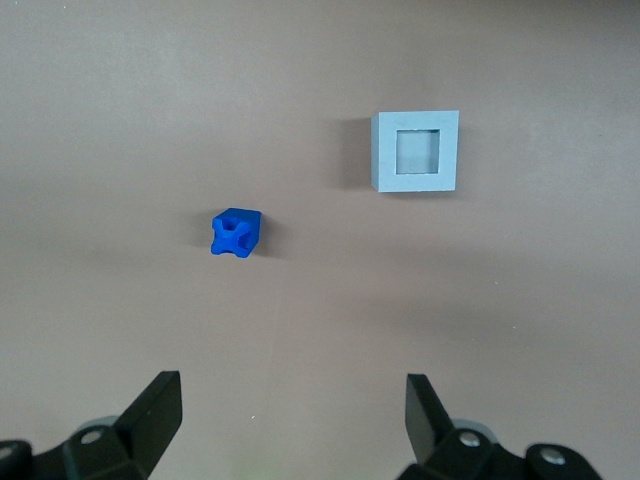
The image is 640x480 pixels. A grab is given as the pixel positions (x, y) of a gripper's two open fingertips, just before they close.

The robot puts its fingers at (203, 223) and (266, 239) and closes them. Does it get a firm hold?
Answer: Yes

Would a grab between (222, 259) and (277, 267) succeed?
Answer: No

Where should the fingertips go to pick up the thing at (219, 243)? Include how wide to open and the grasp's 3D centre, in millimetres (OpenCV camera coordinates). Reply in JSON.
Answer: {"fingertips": [[208, 229], [261, 237]], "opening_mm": 66, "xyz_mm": [-112, -9, 482]}

